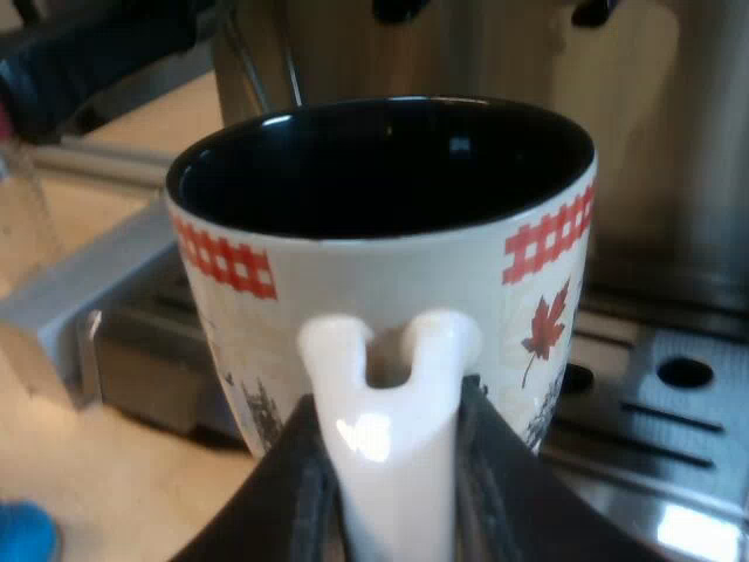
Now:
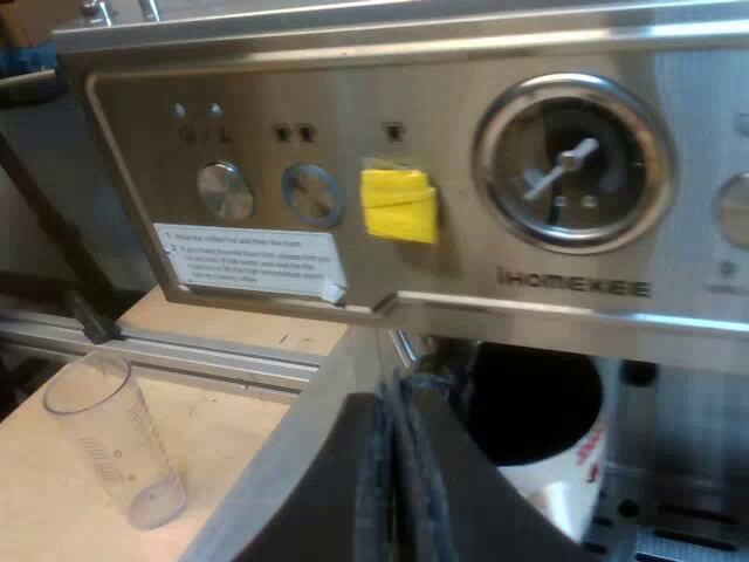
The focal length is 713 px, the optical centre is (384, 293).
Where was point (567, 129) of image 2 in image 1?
out of view
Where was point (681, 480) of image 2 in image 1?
hidden
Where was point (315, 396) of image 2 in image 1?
hidden
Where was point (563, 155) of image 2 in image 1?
out of view
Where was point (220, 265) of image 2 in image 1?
out of view
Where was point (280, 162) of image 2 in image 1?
out of view
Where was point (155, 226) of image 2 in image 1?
out of view
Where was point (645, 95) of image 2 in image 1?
out of view
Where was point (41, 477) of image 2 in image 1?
out of view
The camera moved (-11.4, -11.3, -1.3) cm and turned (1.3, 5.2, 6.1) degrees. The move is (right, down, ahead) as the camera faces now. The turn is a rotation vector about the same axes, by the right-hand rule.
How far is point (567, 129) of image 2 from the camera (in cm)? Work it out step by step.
Same point in image 1: out of view, so can't triangulate
Estimated depth ≈ 16.3 cm
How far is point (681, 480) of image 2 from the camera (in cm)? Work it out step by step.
Same point in image 1: hidden, so can't triangulate
Estimated depth ≈ 36.2 cm
